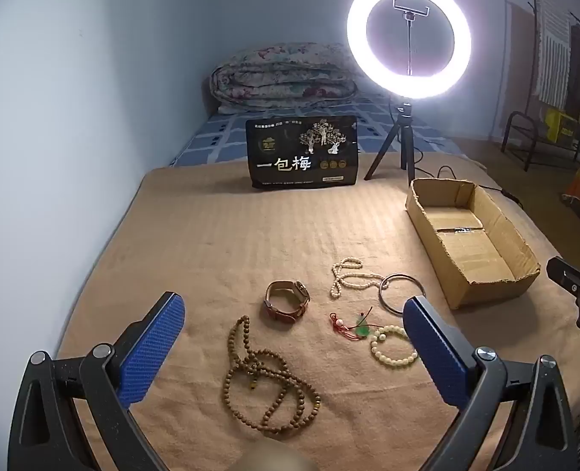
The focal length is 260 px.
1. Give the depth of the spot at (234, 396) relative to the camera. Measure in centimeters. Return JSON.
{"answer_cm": 25.3}
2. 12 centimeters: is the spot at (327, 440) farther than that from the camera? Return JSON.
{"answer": true}
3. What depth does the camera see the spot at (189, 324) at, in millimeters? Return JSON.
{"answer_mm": 324}
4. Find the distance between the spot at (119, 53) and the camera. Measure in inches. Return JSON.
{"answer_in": 16.6}
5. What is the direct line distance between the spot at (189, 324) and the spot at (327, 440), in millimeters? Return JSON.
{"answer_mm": 228}
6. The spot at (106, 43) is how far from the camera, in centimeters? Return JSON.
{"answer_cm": 36.1}
